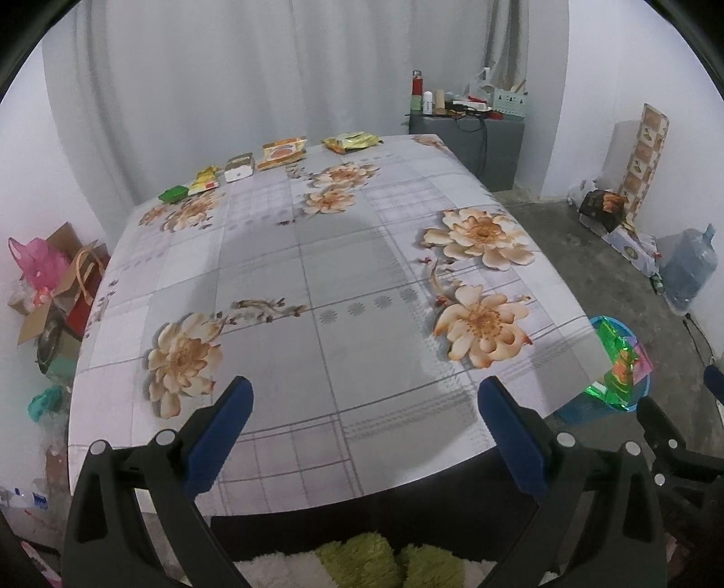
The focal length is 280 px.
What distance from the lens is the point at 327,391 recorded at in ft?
0.660

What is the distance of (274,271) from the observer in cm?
28.1

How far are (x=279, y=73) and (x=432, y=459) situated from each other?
48.35 inches

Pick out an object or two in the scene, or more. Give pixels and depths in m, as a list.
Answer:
- yellow wrapper (205,180): 0.429 m
- green packet (173,193): 0.427 m
- blue bin (584,407): 0.535 m
- white box (239,168): 0.432 m
- yellow-green packet (352,141): 0.451 m
- orange packet (282,153): 0.462 m

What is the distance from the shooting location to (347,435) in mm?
181

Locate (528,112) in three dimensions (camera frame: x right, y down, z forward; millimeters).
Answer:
(840, -979, 978)

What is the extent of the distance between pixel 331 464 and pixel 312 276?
0.574 ft

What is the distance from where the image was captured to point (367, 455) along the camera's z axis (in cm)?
17.2

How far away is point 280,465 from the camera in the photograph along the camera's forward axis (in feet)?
0.557

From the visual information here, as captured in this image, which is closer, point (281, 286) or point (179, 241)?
point (281, 286)

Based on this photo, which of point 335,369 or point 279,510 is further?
point 335,369

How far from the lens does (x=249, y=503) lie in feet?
0.500

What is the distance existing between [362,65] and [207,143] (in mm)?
695

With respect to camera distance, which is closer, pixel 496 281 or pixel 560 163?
pixel 496 281

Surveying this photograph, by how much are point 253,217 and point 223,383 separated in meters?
0.238

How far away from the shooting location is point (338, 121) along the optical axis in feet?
3.079

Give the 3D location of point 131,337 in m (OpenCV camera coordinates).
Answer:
(-0.261, 0.036, 0.233)

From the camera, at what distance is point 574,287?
0.837 metres
